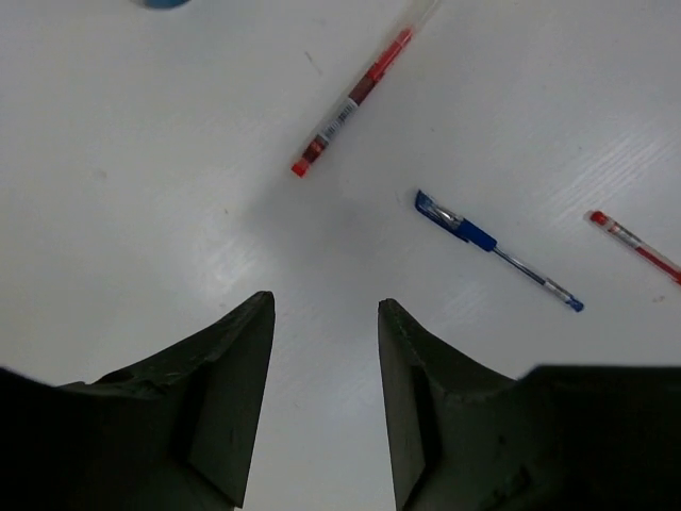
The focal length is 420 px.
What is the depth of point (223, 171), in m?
0.272
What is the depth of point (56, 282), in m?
0.280
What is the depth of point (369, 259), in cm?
28.9
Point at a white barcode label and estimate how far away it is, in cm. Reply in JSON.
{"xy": [330, 132], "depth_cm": 26.8}
